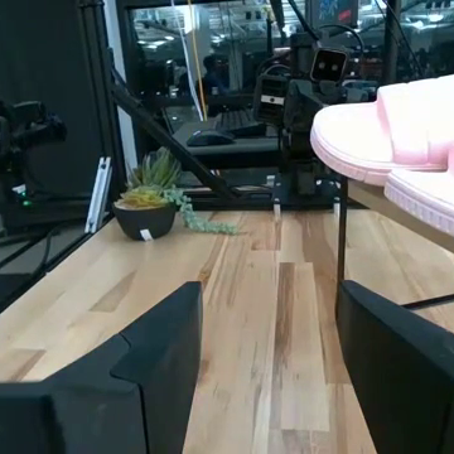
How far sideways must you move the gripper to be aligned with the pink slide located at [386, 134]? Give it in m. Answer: right by 0.100
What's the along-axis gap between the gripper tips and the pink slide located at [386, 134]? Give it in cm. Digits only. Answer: 21.2
